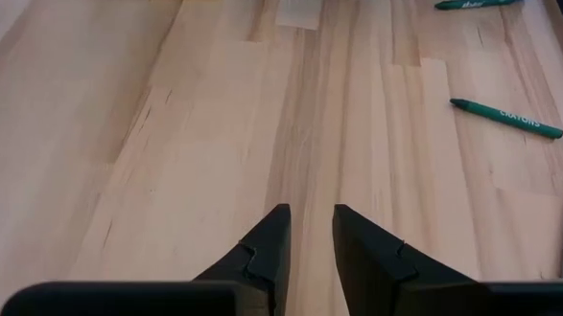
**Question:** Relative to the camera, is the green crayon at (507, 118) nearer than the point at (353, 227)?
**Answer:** No.

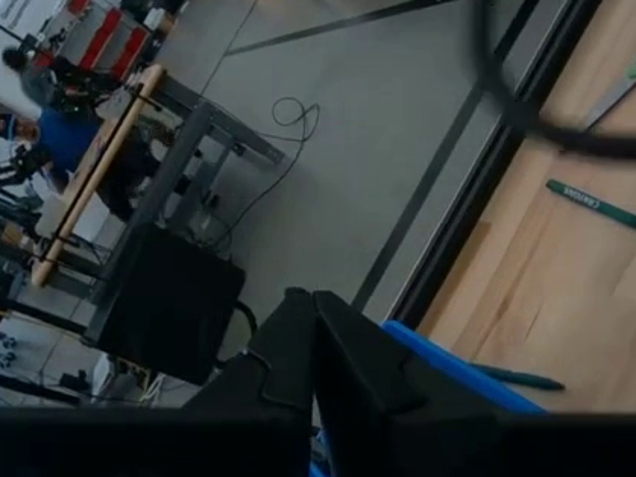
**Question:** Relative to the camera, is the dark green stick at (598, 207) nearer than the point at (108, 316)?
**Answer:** Yes.

